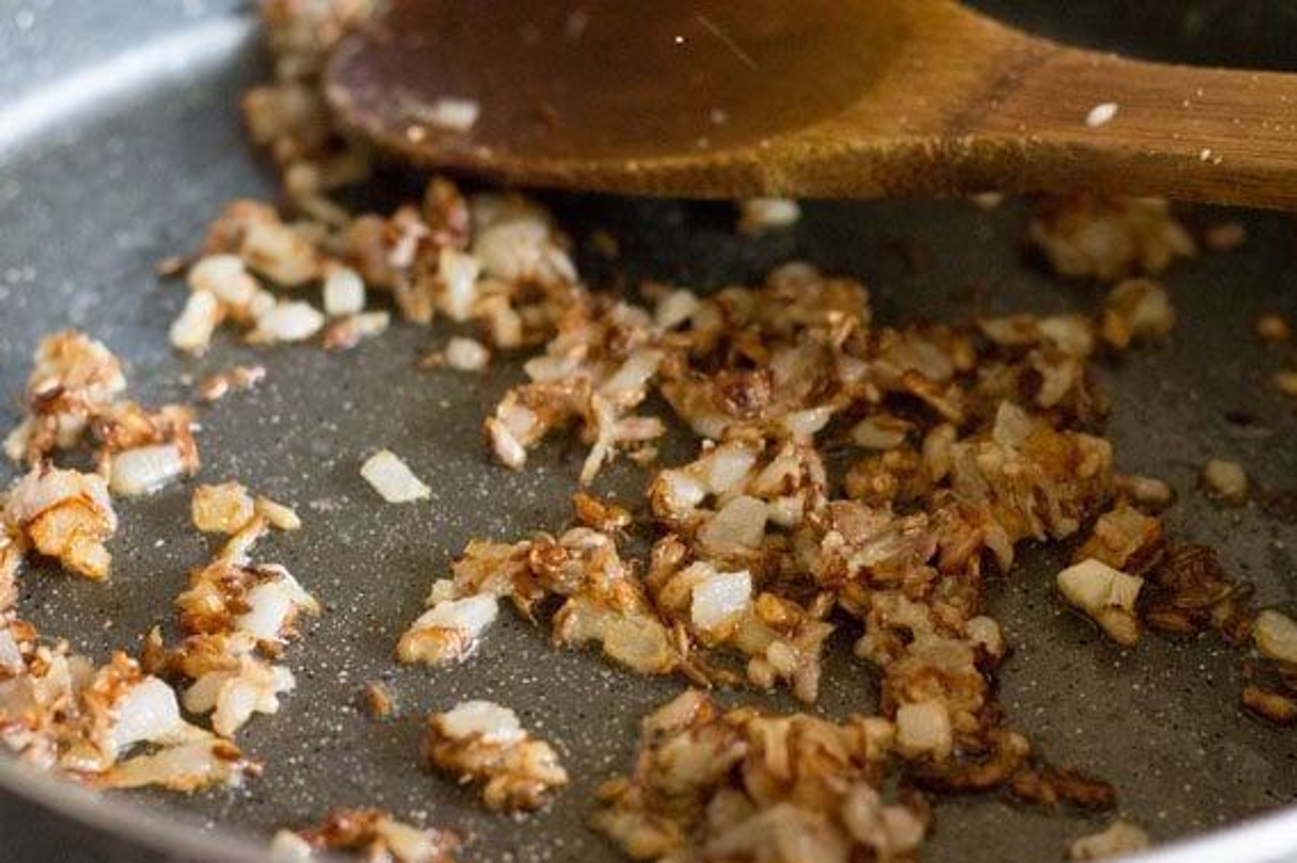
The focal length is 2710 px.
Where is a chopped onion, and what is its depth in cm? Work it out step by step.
Position in the image: (482, 722)
Endpoints: (439, 718), (524, 729)
Apparent span = √((524 - 439)² + (729 - 718)²) = 86 px
Actual span ≈ 1.0 cm
Distance = focal length × actual span / apparent span = 2710 × 1.0 / 86 = 31.5 cm
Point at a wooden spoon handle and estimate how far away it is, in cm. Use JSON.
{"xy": [1209, 133], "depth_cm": 36.4}
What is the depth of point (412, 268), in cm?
40.4
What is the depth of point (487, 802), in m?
0.33
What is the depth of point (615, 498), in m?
0.37
